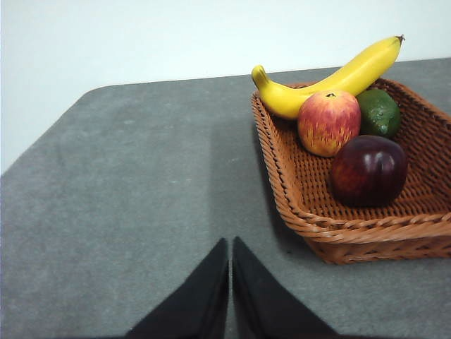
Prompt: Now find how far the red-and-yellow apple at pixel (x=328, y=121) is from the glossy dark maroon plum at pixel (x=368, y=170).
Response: around 9.4 centimeters

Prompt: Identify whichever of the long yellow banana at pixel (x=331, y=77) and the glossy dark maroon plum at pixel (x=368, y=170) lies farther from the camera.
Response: the long yellow banana

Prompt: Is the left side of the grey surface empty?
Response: Yes, nothing is sitting on the left side of the grey surface.

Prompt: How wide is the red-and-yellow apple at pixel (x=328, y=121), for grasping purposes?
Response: around 6.7 centimeters

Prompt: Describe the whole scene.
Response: A brown woven basket sits on the right side of a grey tabletop, holding a yellow banana, a red-and-yellow fruit, a dark green fruit and a glossy dark maroon fruit. The rest of the table is bare, with a plain pale background behind it. The dark tips of a gripper show at the bottom of the view.

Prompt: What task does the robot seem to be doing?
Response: Probably picking or placing fruit

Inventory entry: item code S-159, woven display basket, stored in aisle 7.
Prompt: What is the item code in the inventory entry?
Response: S-159

